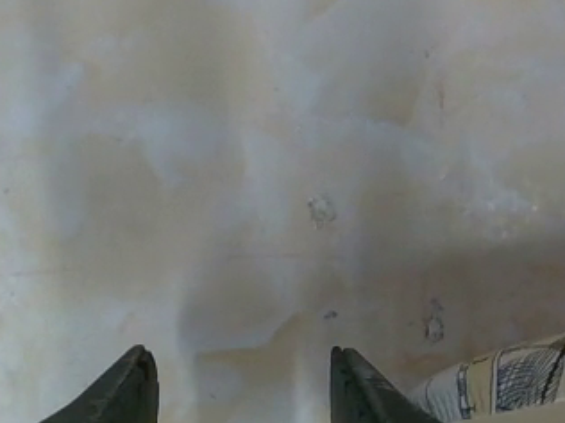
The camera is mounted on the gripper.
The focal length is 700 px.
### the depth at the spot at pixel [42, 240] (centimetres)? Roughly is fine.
Approximately 16 centimetres.

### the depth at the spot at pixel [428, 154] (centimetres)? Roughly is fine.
Approximately 16 centimetres.

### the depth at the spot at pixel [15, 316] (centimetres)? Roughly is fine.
Approximately 16 centimetres.

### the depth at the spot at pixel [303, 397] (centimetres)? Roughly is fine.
Approximately 17 centimetres.

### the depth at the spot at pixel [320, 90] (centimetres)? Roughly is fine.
Approximately 16 centimetres.

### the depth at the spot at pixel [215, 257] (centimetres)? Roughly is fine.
Approximately 16 centimetres.

